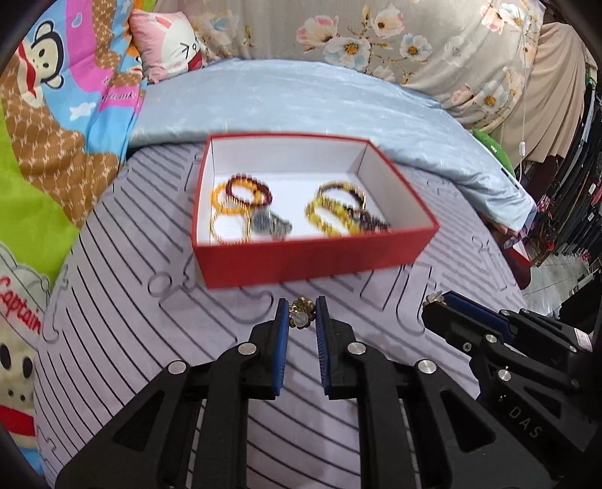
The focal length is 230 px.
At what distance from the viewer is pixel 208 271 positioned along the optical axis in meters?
0.171

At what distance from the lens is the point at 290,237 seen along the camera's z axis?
0.816 feet

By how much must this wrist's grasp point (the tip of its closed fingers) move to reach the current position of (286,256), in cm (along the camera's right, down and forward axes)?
(-1.1, -2.6, 4.7)

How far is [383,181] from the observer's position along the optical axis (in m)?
0.291

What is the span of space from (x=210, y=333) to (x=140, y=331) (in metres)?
0.067

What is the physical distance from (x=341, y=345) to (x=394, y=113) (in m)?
0.723

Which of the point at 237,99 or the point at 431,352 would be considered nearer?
the point at 431,352

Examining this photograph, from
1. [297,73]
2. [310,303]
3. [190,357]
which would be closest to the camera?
[310,303]

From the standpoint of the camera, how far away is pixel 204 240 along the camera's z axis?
0.637 feet

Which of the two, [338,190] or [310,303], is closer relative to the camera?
[310,303]

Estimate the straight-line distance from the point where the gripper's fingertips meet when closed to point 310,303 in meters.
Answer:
0.006

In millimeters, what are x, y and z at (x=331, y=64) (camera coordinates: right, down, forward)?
(144, -859, 853)

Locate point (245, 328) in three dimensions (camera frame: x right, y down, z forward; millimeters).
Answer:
(-46, 70, 180)

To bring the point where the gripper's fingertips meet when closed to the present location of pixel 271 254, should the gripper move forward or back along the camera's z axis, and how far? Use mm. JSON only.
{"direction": "forward", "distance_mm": 41}

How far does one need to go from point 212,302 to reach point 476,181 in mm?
601

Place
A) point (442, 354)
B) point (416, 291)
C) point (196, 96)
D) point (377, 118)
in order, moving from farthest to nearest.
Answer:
point (377, 118)
point (196, 96)
point (416, 291)
point (442, 354)

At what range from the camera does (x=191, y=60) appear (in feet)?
2.057

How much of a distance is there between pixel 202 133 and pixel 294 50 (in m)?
0.851

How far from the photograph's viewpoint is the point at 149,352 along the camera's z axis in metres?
0.147

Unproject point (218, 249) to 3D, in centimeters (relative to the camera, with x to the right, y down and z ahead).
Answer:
(-5.7, 0.4, 15.3)

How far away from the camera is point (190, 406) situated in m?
0.058

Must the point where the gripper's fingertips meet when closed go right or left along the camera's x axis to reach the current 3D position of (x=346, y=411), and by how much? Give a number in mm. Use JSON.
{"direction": "right", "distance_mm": 36}

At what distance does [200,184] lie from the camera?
192 mm

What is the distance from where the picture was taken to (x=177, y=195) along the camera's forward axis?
0.263 m

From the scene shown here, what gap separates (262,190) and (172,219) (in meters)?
0.116

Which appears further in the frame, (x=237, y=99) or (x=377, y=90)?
(x=377, y=90)

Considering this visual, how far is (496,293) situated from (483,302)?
4.4cm
